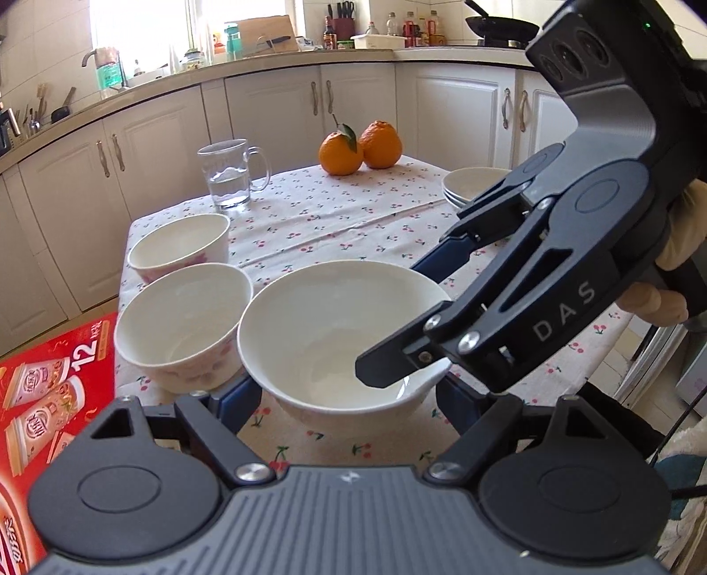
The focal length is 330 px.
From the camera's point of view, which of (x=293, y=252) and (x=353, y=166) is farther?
(x=353, y=166)

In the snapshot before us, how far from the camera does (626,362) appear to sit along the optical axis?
78.3 centimetres

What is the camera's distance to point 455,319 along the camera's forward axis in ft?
0.310

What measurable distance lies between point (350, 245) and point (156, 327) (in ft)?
0.708

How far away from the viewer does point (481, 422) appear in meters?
0.079

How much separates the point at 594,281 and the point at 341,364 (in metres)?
0.130

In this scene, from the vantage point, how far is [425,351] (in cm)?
10.7

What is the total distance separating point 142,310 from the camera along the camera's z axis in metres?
0.216

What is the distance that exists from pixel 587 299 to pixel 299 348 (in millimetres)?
136

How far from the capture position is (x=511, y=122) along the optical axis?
2.873 feet

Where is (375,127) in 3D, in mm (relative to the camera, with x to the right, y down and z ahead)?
(45, -305, 539)

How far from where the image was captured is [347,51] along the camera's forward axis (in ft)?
3.386

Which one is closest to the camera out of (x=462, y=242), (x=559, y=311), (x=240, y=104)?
(x=559, y=311)

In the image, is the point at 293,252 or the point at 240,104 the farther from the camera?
the point at 240,104

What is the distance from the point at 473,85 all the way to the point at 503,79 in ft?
0.463

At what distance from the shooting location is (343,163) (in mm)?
531

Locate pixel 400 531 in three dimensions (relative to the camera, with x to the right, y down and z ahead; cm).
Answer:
(0.8, 3.7, 4.2)

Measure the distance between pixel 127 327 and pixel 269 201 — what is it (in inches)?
12.92

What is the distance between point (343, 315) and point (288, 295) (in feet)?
0.118

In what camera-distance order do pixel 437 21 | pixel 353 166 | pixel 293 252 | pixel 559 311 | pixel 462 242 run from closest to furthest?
1. pixel 559 311
2. pixel 462 242
3. pixel 293 252
4. pixel 353 166
5. pixel 437 21

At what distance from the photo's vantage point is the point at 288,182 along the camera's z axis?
538 mm

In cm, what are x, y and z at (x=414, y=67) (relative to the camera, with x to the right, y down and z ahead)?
(26.7, -95.4, 110.8)
